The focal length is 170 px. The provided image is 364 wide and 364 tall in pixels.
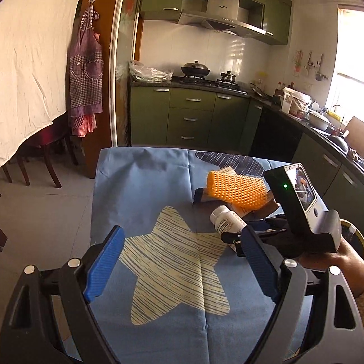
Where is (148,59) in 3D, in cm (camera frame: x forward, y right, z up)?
(172.6, -42.4, 153.1)

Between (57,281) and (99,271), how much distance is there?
0.082 feet

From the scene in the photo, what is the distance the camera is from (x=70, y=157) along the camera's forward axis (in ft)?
5.556

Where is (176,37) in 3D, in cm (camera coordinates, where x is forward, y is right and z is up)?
(158.3, -6.7, 178.2)

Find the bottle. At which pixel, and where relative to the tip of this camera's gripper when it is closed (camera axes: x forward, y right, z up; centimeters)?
[226,219], offset (16.1, 7.8, -3.1)

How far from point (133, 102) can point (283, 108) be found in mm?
1423

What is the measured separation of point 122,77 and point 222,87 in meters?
1.045

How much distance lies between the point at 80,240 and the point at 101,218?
36.23 inches

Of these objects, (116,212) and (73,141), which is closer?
(116,212)

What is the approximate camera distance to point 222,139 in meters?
1.959

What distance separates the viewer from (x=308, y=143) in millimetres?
921

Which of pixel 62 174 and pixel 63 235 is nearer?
pixel 63 235

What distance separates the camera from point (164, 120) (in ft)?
5.749

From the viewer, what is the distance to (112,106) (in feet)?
3.460

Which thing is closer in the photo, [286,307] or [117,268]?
[286,307]

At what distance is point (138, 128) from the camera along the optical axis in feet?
5.839

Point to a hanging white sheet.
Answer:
[21,73]

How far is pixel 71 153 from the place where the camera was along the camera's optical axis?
1.512m

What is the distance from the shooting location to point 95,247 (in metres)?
0.086
